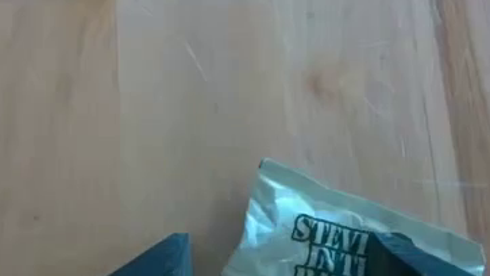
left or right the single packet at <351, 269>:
Right
